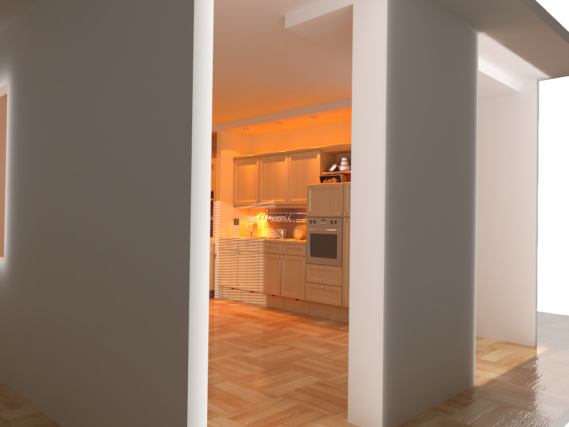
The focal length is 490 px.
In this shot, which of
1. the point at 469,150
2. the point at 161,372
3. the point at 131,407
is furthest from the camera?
the point at 469,150

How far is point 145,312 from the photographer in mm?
2264

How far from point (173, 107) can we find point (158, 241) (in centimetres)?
60

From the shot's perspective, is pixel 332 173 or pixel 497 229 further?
pixel 332 173

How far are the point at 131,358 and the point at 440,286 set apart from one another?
6.85ft

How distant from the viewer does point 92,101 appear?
270 centimetres

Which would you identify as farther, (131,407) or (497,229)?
(497,229)

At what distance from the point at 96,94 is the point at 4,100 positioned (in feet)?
14.1

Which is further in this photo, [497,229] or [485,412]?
[497,229]

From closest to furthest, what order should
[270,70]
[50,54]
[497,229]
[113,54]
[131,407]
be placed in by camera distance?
[131,407] < [113,54] < [50,54] < [270,70] < [497,229]

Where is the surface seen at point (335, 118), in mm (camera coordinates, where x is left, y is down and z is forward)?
(-681, -1269, 6603)

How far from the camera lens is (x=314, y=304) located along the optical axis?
20.8ft

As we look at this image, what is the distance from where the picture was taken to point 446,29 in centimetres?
343

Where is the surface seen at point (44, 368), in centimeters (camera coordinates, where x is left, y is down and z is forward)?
(153, 99, 313)

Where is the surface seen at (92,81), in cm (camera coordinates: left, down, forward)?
(105, -72, 271)

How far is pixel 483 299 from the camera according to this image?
533 centimetres

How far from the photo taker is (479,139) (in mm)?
5393

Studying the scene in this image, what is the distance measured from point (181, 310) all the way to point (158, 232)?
1.23ft

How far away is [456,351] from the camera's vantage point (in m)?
3.55

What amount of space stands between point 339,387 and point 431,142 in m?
1.90

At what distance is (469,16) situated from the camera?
11.4ft

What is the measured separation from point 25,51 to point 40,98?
19.7 inches

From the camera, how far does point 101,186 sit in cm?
260
